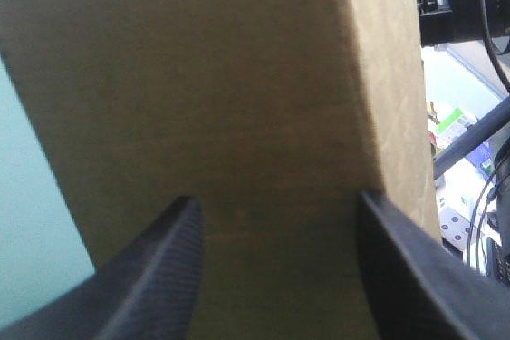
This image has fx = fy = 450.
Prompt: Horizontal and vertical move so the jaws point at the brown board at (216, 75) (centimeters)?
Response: 1.6 cm left / 4.0 cm up

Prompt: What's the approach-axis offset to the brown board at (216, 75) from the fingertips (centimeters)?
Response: around 0.7 cm

